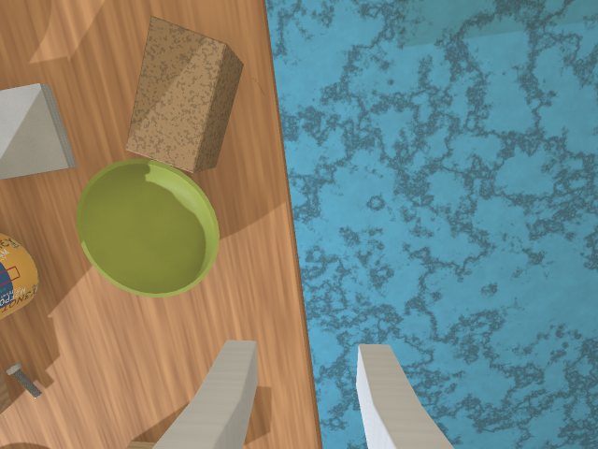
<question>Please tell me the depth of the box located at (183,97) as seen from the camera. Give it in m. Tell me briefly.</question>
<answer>About 0.163 m.</answer>
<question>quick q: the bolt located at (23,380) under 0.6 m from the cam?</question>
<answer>yes</answer>
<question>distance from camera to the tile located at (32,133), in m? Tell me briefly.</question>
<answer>I'd say 0.206 m.</answer>
